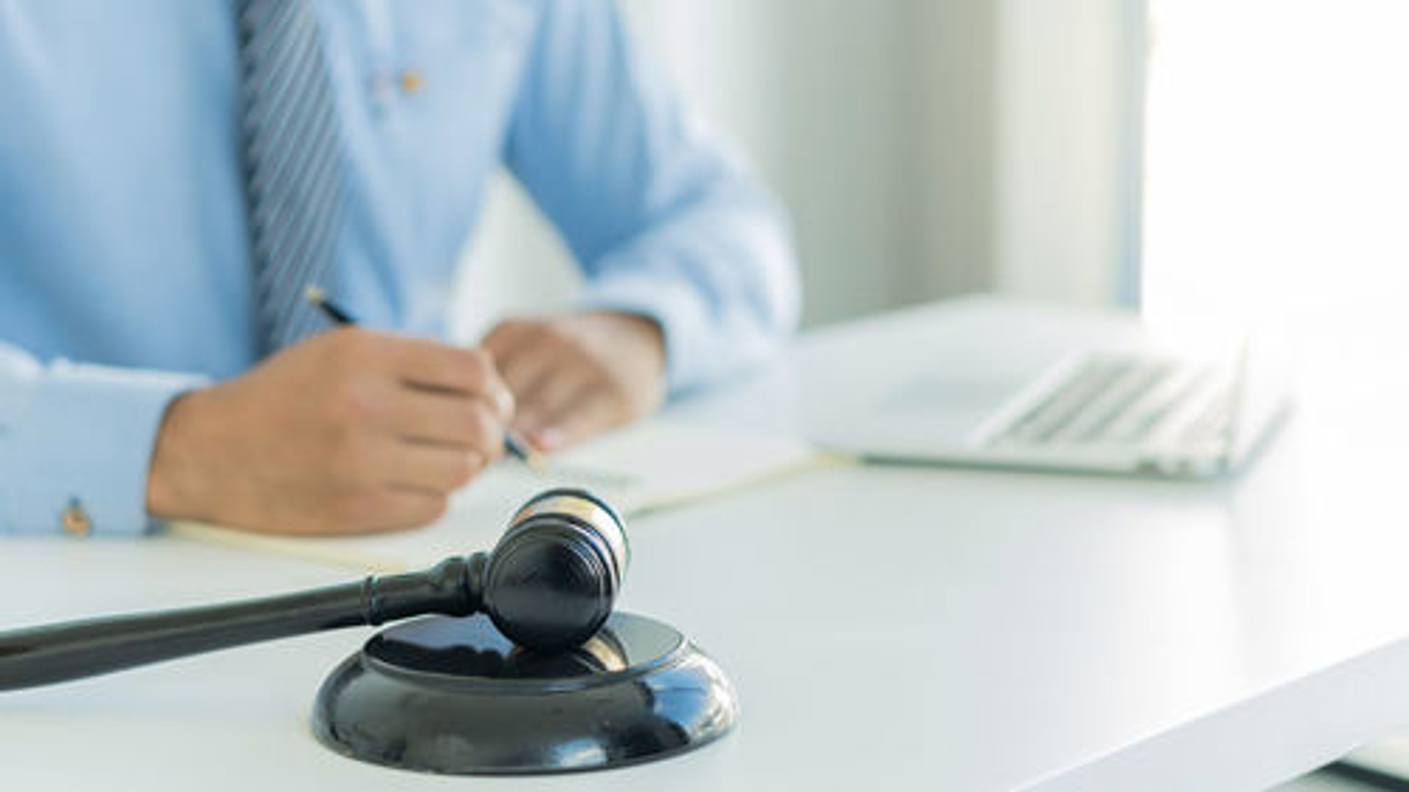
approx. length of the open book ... 1 foot
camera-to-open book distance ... 4 feet
